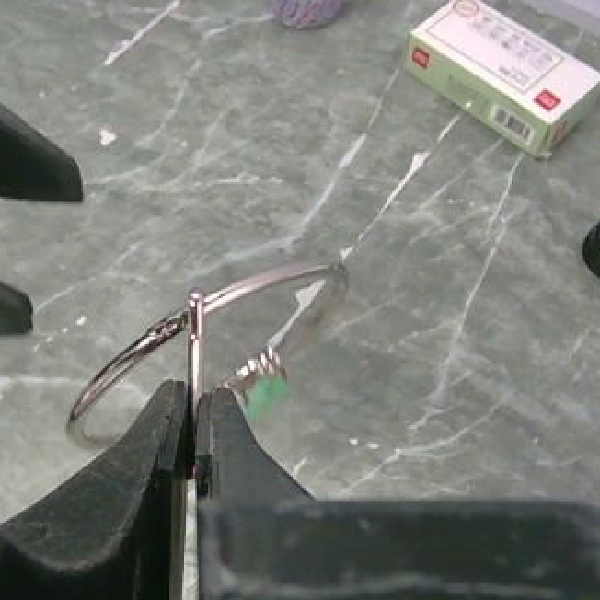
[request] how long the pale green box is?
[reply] approx. 11.6 centimetres
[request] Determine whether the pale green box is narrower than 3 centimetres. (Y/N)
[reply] N
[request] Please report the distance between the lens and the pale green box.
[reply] approx. 45.3 centimetres
